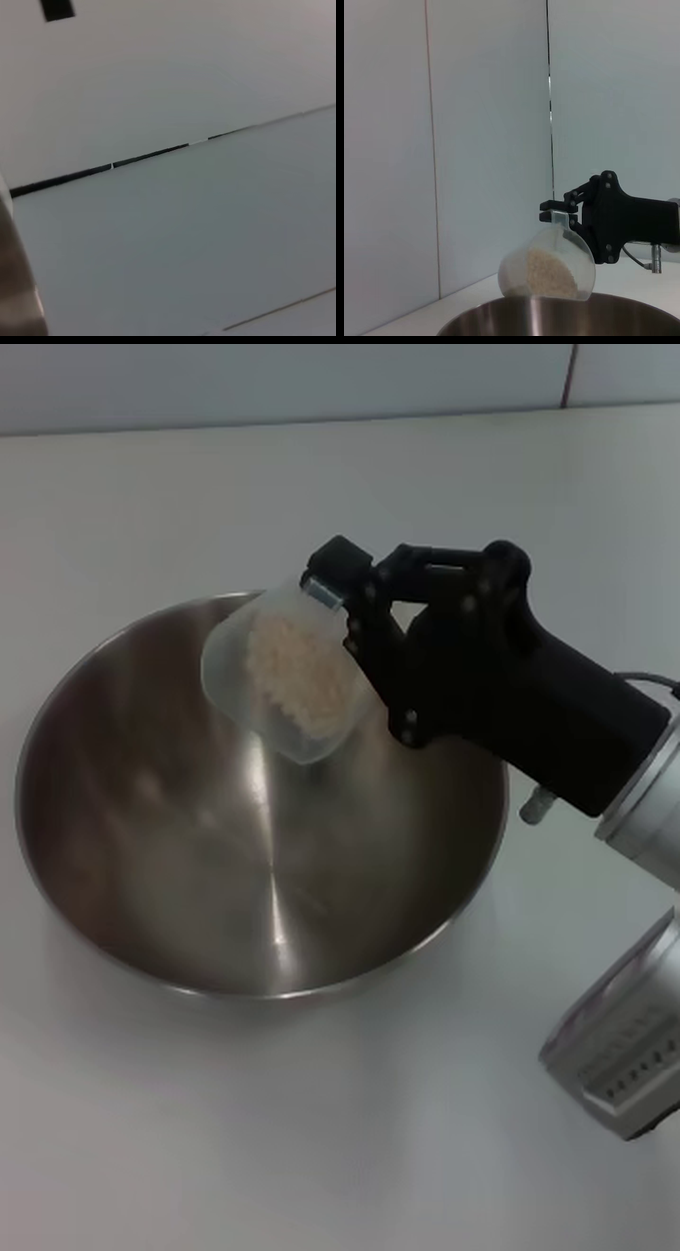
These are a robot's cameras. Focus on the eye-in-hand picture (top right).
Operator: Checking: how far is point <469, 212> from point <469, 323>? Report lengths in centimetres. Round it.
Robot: 39 centimetres.
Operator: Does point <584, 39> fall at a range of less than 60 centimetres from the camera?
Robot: No.
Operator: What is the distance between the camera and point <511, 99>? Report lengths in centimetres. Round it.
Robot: 92 centimetres.
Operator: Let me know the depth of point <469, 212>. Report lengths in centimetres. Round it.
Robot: 80 centimetres.
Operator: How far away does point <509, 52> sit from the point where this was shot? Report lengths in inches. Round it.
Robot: 36 inches.
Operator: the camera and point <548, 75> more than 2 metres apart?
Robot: No.
